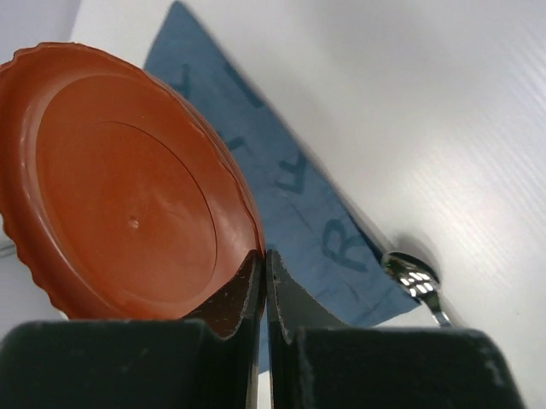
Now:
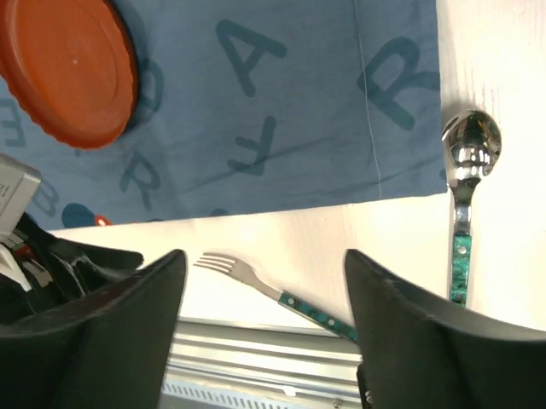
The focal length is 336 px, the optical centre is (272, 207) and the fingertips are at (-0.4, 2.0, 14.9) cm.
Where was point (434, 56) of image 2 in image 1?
[352, 226]
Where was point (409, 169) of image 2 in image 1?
[384, 296]
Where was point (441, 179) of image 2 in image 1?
[407, 298]
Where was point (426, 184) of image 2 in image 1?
[400, 304]
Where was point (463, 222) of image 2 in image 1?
[445, 324]
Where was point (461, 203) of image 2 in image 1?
[435, 310]
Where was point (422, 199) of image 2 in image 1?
[408, 314]
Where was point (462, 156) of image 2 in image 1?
[405, 281]
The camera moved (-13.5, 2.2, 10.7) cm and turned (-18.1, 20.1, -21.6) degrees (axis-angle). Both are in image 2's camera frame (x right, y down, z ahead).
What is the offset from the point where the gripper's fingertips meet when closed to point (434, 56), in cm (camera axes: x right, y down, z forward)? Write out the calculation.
Same point in image 1: (352, 226)
Lens distortion: small
With the camera's turn undone = (352, 226) rotated by (18.1, -20.1, 21.6) degrees = (242, 126)
Shift in x = 242 - 434 = -192 px
Pixels from centre = 242 - 272 = -30 px
Depth = (focal length × move right - pixels from centre × move ahead) / shift = (336 × (-13.5) - (-30) × 10.7) / (-192) = (-4536 - (-321)) / (-192) = -4215 / (-192) = 22.0 cm
Right of the camera ≈ 10.8 cm
Down from the camera ≈ -10.0 cm
From the fingertips = (right, down, depth) - fingertips = (10.8, -10.0, 22.0) - (-0.4, 2.0, 14.9) = (11.2, -12.0, 7.1) cm
Between the fingers? no
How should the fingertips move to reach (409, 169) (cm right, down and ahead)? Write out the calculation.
Same point in image 1: (384, 296)
Lens distortion: small
With the camera's turn undone = (384, 296) rotated by (18.1, -20.1, 21.6) degrees = (244, 199)
Shift in x = 244 - 409 = -165 px
Pixels from centre = 244 - 272 = -28 px
Depth = (focal length × move right - pixels from centre × move ahead) / shift = (336 × (-13.5) - (-28) × 10.7) / (-165) = (-4536 - (-299.6)) / (-165) = -4236.4 / (-165) = 25.7 cm
Right of the camera ≈ 10.6 cm
Down from the camera ≈ -3.0 cm
From the fingertips = (right, down, depth) - fingertips = (10.6, -3.0, 25.7) - (-0.4, 2.0, 14.9) = (11.0, -5.0, 10.8) cm
Between the fingers? no
